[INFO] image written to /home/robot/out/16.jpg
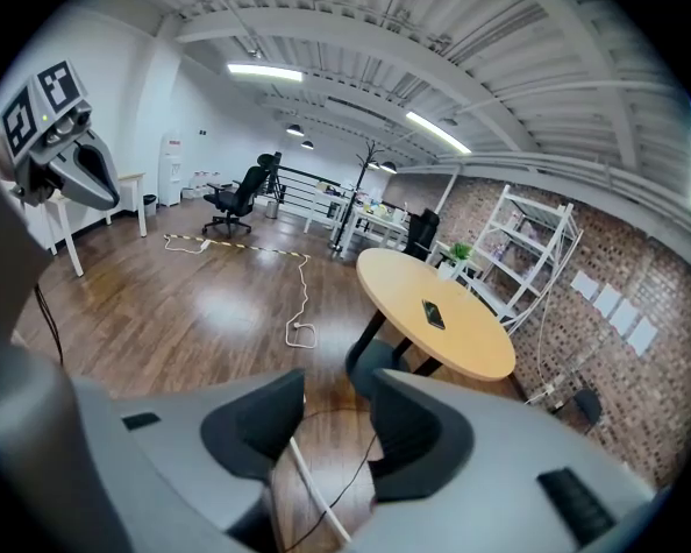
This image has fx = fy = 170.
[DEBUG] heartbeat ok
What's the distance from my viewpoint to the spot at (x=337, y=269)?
2.31 metres
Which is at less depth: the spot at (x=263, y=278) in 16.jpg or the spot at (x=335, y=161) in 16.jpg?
the spot at (x=263, y=278) in 16.jpg
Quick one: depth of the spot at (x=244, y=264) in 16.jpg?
1.66 metres
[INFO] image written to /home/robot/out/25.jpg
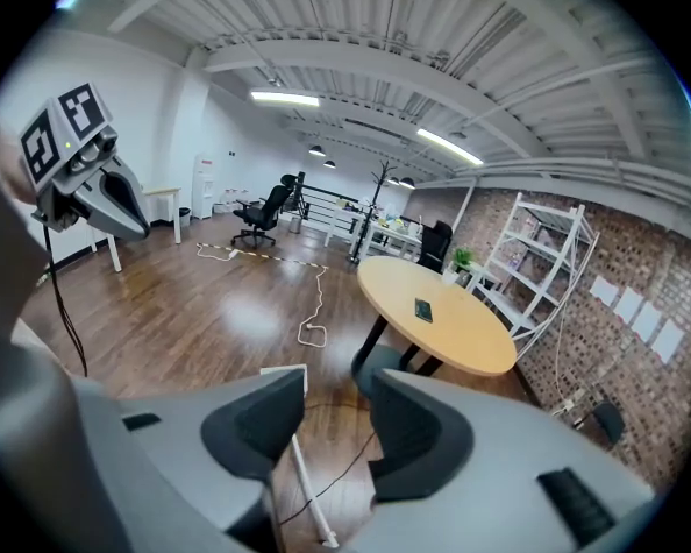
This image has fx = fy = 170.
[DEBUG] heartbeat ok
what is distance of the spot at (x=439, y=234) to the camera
2.06 metres
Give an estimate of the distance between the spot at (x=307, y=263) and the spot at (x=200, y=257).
1.39 metres
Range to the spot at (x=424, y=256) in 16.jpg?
2.15 metres
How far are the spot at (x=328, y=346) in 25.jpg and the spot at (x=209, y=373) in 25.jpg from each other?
0.85 metres
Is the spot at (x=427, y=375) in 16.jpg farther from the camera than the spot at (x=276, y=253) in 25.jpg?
no
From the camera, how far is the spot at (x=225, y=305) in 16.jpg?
1.16 metres
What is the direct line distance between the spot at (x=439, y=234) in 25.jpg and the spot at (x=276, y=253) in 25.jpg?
2.25 metres
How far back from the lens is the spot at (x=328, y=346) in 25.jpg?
1.31 metres
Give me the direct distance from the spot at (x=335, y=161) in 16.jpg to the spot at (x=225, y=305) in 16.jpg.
6.27 metres
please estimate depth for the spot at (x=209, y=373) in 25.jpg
0.79 metres
